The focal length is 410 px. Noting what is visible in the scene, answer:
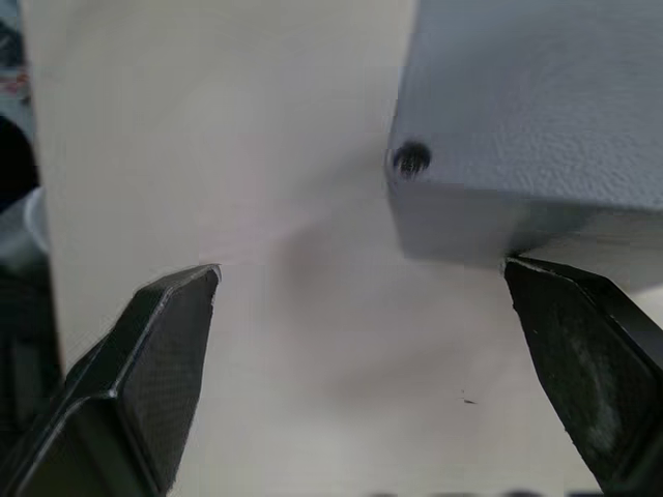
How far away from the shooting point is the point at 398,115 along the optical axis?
7.4cm

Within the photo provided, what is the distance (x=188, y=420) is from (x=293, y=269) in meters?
0.06

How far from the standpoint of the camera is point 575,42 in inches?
2.74

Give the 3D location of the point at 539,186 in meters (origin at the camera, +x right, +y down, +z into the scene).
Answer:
(0.034, -0.010, 0.065)

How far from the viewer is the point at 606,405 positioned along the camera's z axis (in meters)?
0.07

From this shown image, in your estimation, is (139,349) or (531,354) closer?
(139,349)

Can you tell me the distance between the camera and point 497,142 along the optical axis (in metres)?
0.07

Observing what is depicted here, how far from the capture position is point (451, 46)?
75 millimetres

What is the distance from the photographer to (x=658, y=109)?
63 millimetres

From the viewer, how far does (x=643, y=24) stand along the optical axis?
6.8 centimetres

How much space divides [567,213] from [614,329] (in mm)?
20

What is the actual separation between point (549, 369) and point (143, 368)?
7.6cm

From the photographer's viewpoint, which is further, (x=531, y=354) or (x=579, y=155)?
(x=531, y=354)

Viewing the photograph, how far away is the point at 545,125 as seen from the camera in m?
0.07

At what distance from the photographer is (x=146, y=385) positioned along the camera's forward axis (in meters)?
0.06

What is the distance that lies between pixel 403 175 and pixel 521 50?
31mm

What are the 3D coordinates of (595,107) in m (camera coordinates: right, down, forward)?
(0.044, -0.023, 0.066)

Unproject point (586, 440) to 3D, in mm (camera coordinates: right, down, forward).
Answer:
(45, 34, 70)

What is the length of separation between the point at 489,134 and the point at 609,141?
0.061 ft

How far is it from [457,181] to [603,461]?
52 mm
